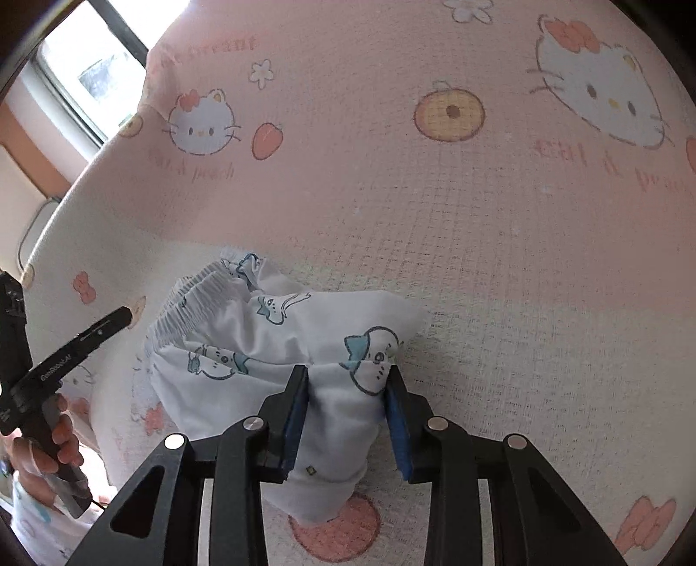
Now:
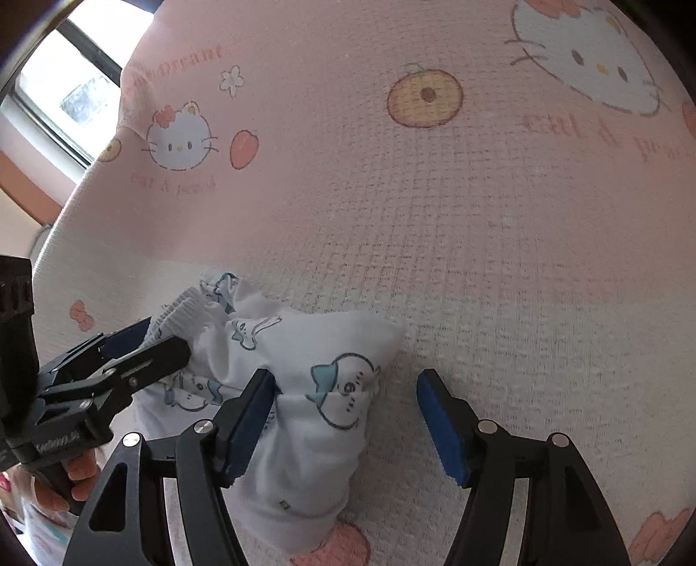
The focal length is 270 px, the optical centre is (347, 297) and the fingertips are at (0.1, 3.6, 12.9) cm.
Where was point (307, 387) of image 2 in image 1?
[339, 356]
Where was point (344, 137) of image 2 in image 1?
[371, 141]
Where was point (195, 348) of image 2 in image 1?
[221, 320]
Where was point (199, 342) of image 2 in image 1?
[225, 314]
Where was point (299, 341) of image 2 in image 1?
[330, 316]
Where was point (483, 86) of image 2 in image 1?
[504, 110]
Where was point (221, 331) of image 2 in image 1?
[245, 307]
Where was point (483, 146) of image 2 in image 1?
[498, 164]
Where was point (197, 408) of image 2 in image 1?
[223, 376]
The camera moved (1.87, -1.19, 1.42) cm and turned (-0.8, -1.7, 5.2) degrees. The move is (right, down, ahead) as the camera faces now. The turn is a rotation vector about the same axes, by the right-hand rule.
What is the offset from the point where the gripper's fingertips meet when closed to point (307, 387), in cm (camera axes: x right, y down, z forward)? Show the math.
In image 1: (339, 356)
Lens distortion: small
With the camera's turn undone = (339, 356) rotated by (0.8, 1.7, -5.2) degrees = (352, 352)
Parallax in x = 352 - 307 = 45 px
Pixels from centre = 352 - 347 = 5 px
Depth = (focal length * move right - pixels from centre * move ahead) / parallax = (270 * 1.87 - 5 * 1.42) / 45 = (504.9 - 7.1) / 45 = 497.8 / 45 = 11.1 cm
Right of the camera: about -1.7 cm
Down from the camera: about 3.9 cm
From the fingertips = (right, down, depth) - fingertips = (-1.7, 3.9, 11.1) - (0.1, 3.6, 12.9) = (-1.8, 0.3, -1.8) cm
Between the fingers? yes
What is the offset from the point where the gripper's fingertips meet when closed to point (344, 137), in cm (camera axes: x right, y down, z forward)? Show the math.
In image 1: (371, 141)
Lens distortion: too large to triangulate
Estimated depth: about 20.8 cm
Right of the camera: about -0.2 cm
Down from the camera: about -14.2 cm
From the fingertips = (right, down, depth) - fingertips = (-0.2, -14.2, 20.8) - (0.1, 3.6, 12.9) = (-0.3, -17.8, 7.9) cm
Between the fingers? no
